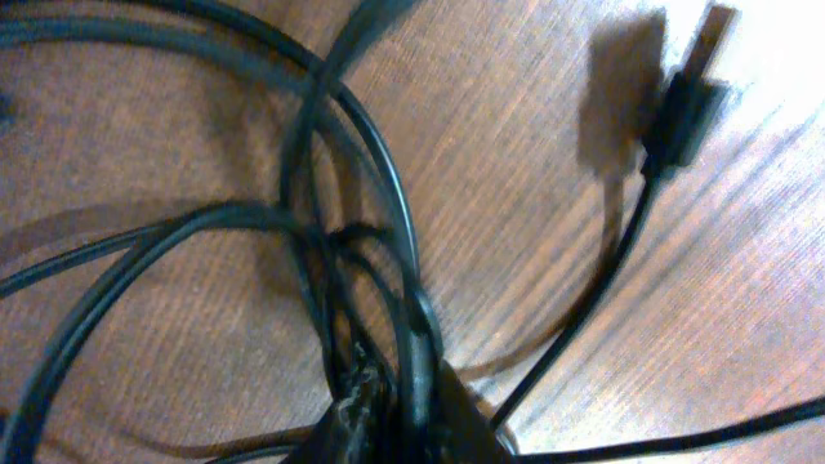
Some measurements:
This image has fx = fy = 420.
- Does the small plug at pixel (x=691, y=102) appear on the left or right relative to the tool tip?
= right
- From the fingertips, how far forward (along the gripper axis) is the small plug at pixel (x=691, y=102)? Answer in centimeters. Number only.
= 1.7
